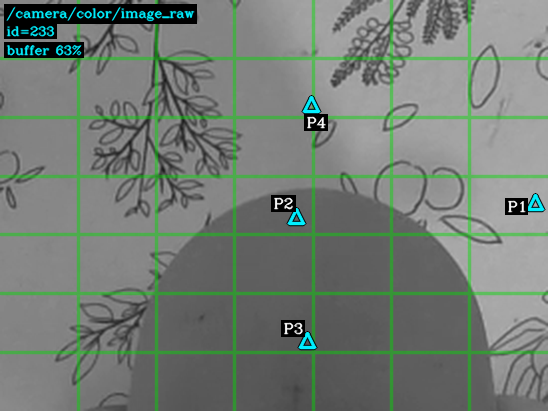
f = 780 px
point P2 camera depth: 0.090m.
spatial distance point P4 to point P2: 0.038m.
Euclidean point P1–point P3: 0.048m.
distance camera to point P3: 0.083m.
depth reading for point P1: 0.113m.
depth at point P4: 0.124m.
